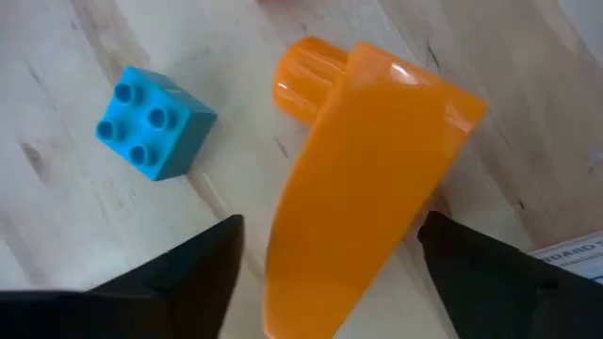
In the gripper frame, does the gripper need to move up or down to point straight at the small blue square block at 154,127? up
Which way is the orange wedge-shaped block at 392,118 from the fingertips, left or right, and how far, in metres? right: 0.013
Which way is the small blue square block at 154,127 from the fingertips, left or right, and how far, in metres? left: 0.064
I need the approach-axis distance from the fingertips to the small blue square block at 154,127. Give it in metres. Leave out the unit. 0.012
